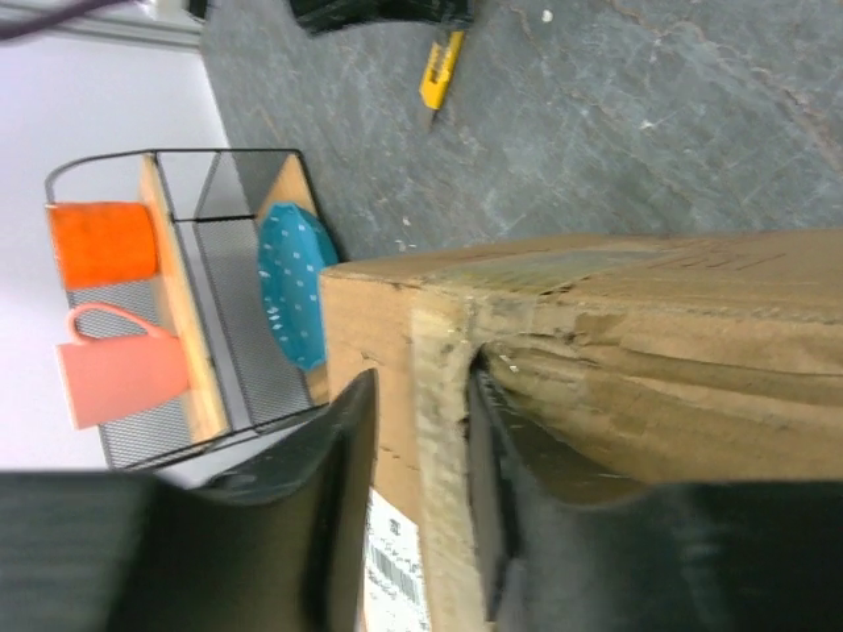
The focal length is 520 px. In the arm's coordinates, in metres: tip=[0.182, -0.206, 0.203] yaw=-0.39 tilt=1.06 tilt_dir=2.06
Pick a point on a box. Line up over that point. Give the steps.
Box: at (680, 358)
Going straight down, the gripper lands at: (431, 380)
Offset right in the image ~ 0.069 m
Offset up in the image ~ 0.026 m
Image right, in the arm's axes = (cos(yaw), sin(yaw)) = (cos(-0.39), sin(-0.39)) = (0.925, -0.380)
Image up, in the arm's axes = (-sin(yaw), cos(yaw)) = (0.380, 0.925)
Move = offset right * image right + offset up * image up = 0.069 * (0.925, -0.380) + 0.026 * (0.380, 0.925) = (0.074, -0.002) m
Goal = tip + move = (0.182, -0.206) + (0.074, -0.002) = (0.256, -0.208) m
Length of the move = sqrt(0.074**2 + (-0.002)**2) = 0.074 m
Lined up before the move (within 0.02 m)? 0.074 >= 0.02, so no
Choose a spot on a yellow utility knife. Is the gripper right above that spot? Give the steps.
Yellow utility knife: at (449, 40)
Going straight down, the gripper lands at: (431, 380)
Offset right in the image ~ -0.212 m (measured parallel to the ground, though from here the point appears right of the landing spot)
Offset up in the image ~ 0.147 m
Image right, in the arm's axes = (cos(yaw), sin(yaw)) = (cos(-0.39), sin(-0.39)) = (0.925, -0.380)
Image up, in the arm's axes = (-sin(yaw), cos(yaw)) = (0.380, 0.925)
Move = offset right * image right + offset up * image up = -0.212 * (0.925, -0.380) + 0.147 * (0.380, 0.925) = (-0.140, 0.217) m
Goal = tip + move = (0.182, -0.206) + (-0.140, 0.217) = (0.042, 0.011) m
Length of the move = sqrt((-0.140)**2 + 0.217**2) = 0.258 m
Lined up (within 0.02 m)? 0.258 >= 0.02, so no
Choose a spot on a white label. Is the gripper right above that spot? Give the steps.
White label: at (393, 582)
Going straight down, the gripper lands at: (431, 380)
Offset right in the image ~ -0.025 m
Offset up in the image ~ -0.092 m
Image right, in the arm's axes = (cos(yaw), sin(yaw)) = (cos(-0.39), sin(-0.39)) = (0.925, -0.380)
Image up, in the arm's axes = (-sin(yaw), cos(yaw)) = (0.380, 0.925)
Move = offset right * image right + offset up * image up = -0.025 * (0.925, -0.380) + (-0.092) * (0.380, 0.925) = (-0.058, -0.076) m
Goal = tip + move = (0.182, -0.206) + (-0.058, -0.076) = (0.124, -0.282) m
Length of the move = sqrt((-0.058)**2 + (-0.076)**2) = 0.096 m
Lined up (within 0.02 m)? 0.096 >= 0.02, so no
